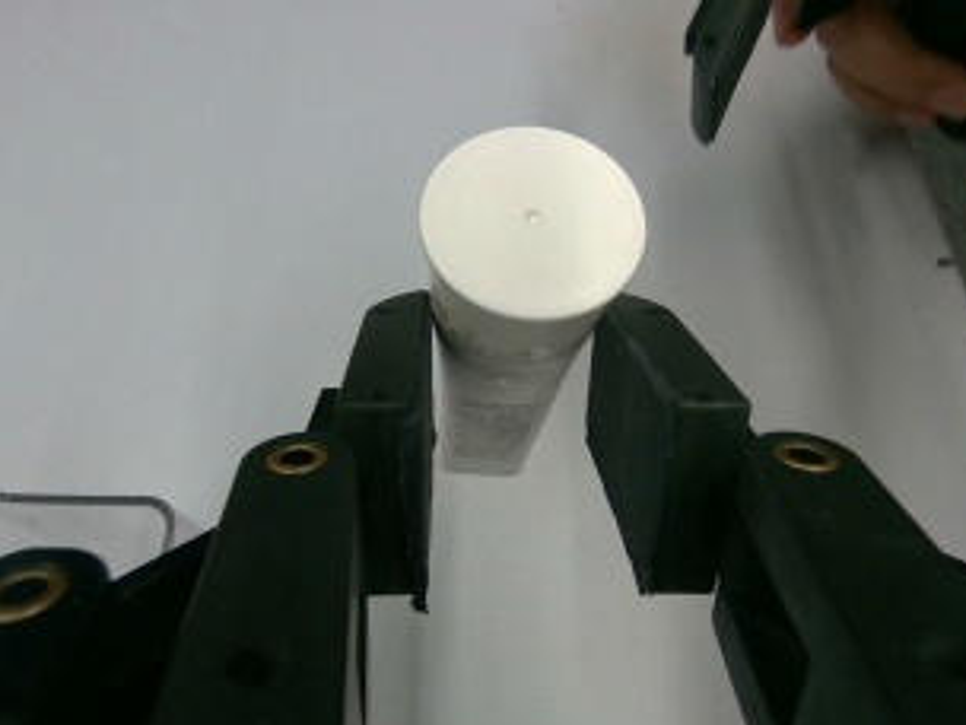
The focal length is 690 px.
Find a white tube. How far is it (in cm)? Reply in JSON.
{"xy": [516, 300], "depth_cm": 8.5}
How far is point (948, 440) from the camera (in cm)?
21.8
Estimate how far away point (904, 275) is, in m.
0.24
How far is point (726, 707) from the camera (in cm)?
19.2
